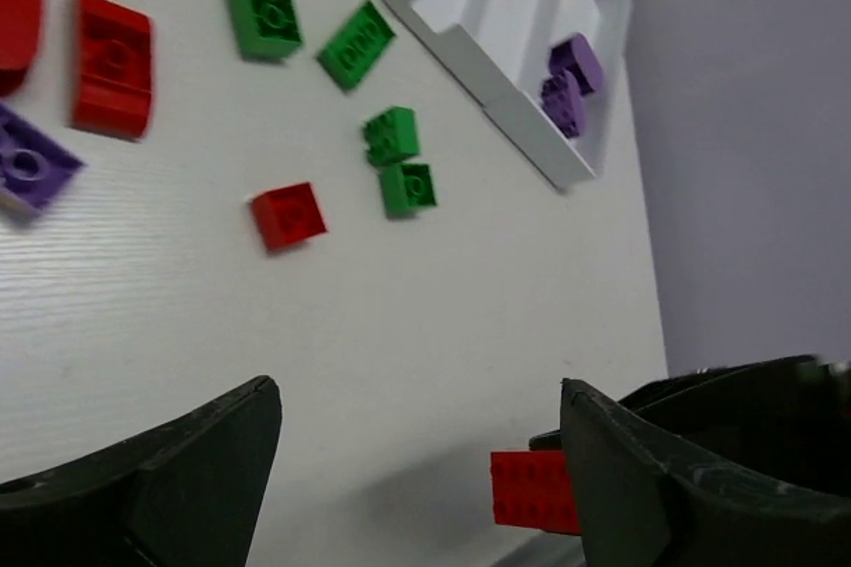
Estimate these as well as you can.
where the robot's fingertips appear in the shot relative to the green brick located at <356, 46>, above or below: Below.
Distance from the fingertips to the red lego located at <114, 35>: 0.237 metres.
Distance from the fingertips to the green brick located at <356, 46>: 0.306 metres.
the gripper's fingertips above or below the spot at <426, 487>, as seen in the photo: Above.
